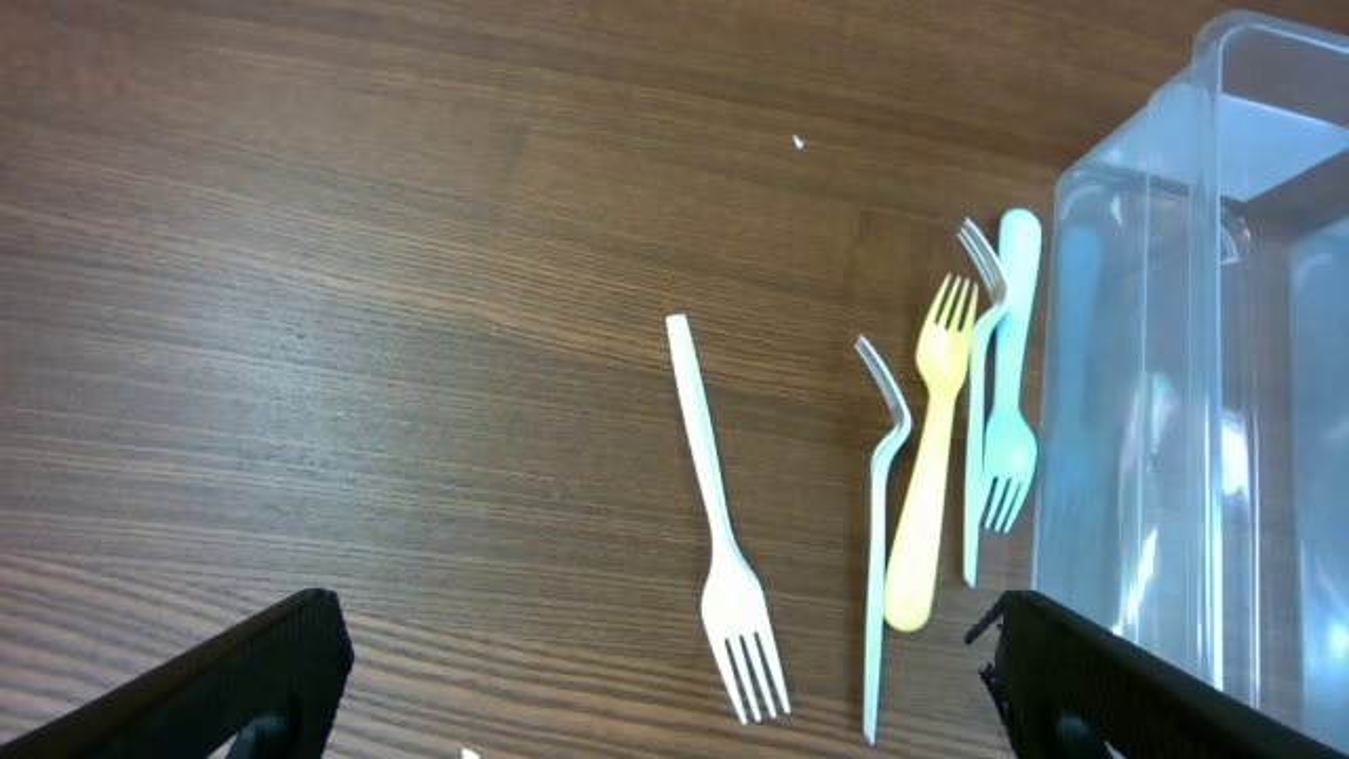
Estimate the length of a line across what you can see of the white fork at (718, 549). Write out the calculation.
True span ≈ 15.3 cm
Endpoints: (670, 355), (760, 715)
Apparent span = sqrt((760 - 670)^2 + (715 - 355)^2) = 371 px
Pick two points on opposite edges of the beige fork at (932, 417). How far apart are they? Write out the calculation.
True span ≈ 16.6 cm
Endpoints: (901, 629), (954, 276)
Apparent span = sqrt((954 - 901)^2 + (629 - 276)^2) = 357 px
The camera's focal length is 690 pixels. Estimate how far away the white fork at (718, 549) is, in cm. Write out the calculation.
Distance = focal length * true span / apparent span = 690 * 15.3 / 371 = 28.5 cm
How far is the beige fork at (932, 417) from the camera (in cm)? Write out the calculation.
Distance = focal length * true span / apparent span = 690 * 16.6 / 357 = 32.1 cm
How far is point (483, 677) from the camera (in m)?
0.26
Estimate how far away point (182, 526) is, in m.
0.26
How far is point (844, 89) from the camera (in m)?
0.35
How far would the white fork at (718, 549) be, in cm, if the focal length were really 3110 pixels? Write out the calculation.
Distance = focal length * true span / apparent span = 3110 * 15.3 / 371 = 128.3 cm
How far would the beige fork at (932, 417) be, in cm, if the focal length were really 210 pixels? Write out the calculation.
Distance = focal length * true span / apparent span = 210 * 16.6 / 357 = 9.8 cm
